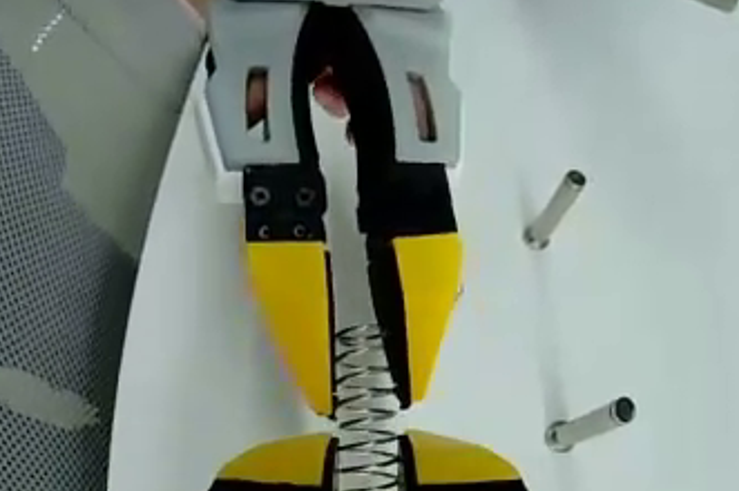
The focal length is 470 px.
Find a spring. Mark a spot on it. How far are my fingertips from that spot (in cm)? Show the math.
Where the fingertips would meet: pixel (366, 446), depth ≈ 12.5 cm
Spring: pixel (365, 393), depth ≈ 12.2 cm
Ahead = object depth − fingertip depth = 12.2 − 12.5 = -0.3 cm
Right of the fingertips ≈ -0.1 cm
Down from the fingertips ≈ -1.8 cm
Distance = √(ahead² + right² + down²) = √((-0.3)² + (-0.1)² + (-1.8)²) = 1.8 cm
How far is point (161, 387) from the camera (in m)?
0.20
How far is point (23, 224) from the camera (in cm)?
19.1
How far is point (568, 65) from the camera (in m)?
0.38
